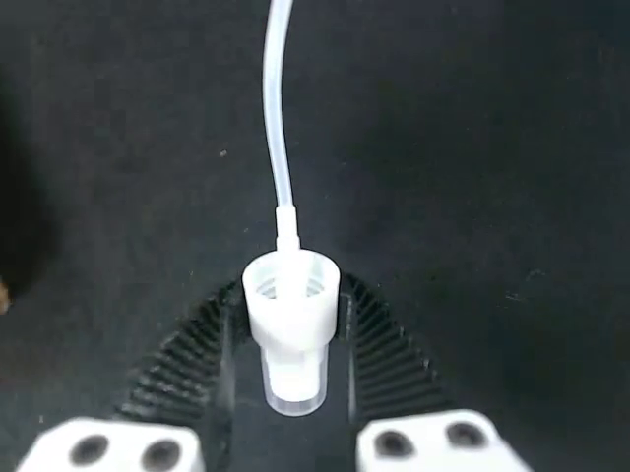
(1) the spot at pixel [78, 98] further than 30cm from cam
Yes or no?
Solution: no
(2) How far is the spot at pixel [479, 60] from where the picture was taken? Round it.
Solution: The depth of the spot at pixel [479, 60] is 17cm.
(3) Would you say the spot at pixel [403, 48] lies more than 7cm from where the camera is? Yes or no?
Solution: yes
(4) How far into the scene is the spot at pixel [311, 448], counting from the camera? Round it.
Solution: In this image, the depth of the spot at pixel [311, 448] is roughly 19cm.
